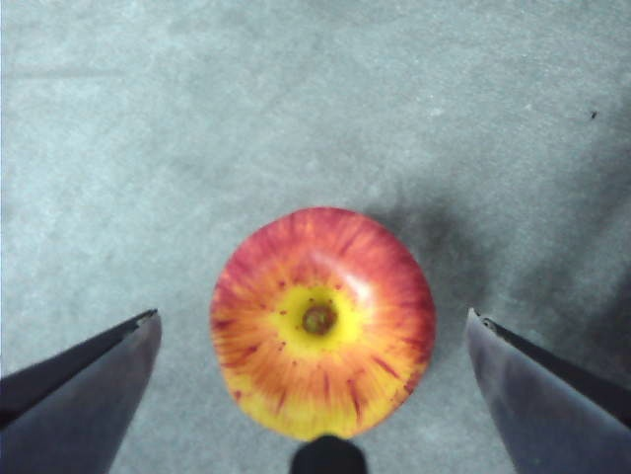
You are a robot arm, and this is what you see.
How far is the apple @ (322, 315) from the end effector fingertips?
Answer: ~17 mm.
